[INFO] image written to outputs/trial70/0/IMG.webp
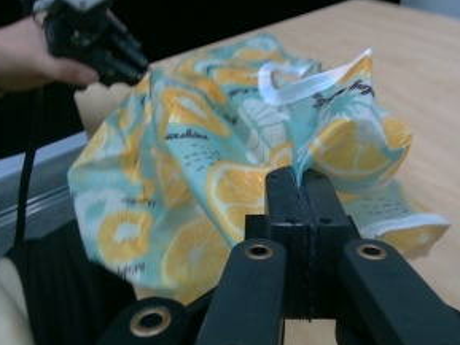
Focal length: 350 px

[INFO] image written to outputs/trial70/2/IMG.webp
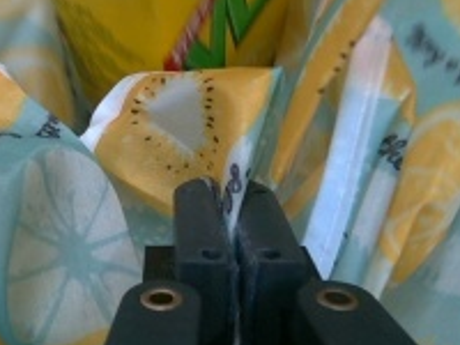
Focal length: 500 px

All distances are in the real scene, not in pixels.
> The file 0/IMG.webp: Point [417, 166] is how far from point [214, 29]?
Approx. 40.6 in
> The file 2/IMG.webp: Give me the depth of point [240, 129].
Approx. 4.3 in
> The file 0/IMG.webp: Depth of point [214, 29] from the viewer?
Approx. 46.9 in
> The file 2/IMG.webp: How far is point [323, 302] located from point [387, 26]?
Approx. 3.6 in
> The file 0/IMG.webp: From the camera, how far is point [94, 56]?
Approx. 14.4 in
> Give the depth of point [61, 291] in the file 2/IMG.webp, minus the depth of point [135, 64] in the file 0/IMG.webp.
-11.2 in
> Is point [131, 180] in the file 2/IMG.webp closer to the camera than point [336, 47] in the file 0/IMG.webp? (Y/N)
Y
